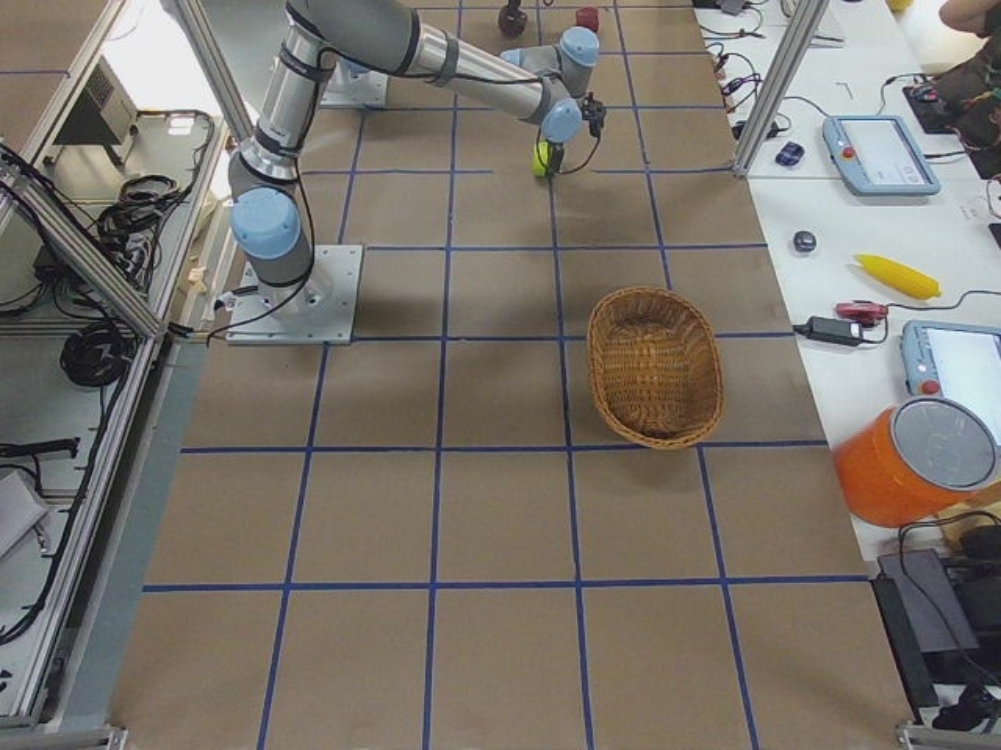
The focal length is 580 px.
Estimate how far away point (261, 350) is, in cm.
116.7
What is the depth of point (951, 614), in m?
0.90
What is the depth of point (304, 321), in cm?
118.6
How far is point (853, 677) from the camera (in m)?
0.87
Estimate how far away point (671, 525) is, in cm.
99.1
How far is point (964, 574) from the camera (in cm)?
96.0
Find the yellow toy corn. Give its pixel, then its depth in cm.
(911, 283), 129.7 cm
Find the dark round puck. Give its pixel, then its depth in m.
(803, 241), 1.385 m
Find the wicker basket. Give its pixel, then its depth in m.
(656, 358), 1.133 m
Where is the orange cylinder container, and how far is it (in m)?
(917, 458), 0.911 m
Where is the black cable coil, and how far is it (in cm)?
(97, 355), 195.0 cm
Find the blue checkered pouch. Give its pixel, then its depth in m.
(790, 153), 1.525 m
